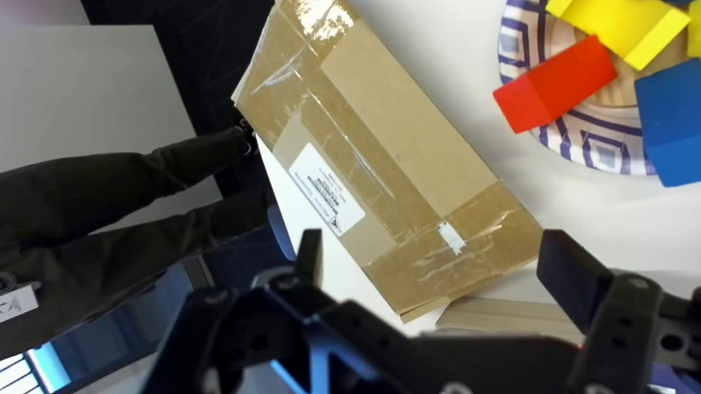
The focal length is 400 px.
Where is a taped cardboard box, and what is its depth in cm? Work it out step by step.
Pixel: (431, 225)
Edges: (264, 30), (482, 286)
Span in pixels = √((482 - 264)² + (286 - 30)²) = 336 px
Real span ≈ 24.9 cm
Depth = focal length · real span / span in pixels = 400 · 24.9 / 336 = 29.6 cm
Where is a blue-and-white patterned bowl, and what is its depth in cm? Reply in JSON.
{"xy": [595, 135], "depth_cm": 24.2}
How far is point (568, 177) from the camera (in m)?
0.28
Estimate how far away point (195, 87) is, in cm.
166.9
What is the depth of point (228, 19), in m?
1.45
